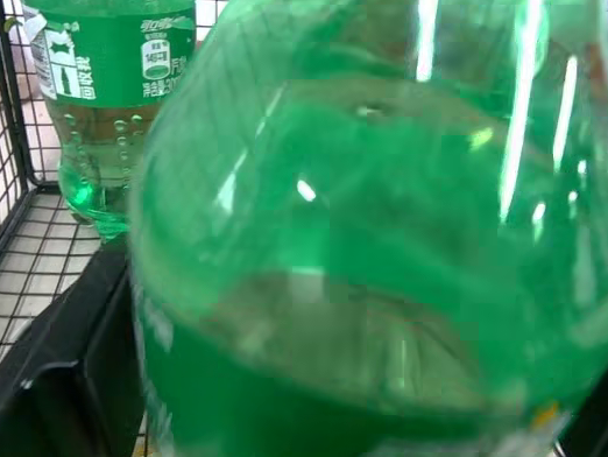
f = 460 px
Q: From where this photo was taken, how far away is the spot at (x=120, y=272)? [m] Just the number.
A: 0.069
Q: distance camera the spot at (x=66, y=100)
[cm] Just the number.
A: 16.4
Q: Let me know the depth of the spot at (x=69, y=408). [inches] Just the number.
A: 2.4
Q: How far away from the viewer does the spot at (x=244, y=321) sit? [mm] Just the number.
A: 54
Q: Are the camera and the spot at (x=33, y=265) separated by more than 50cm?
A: no
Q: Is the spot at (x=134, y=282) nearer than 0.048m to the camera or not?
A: no
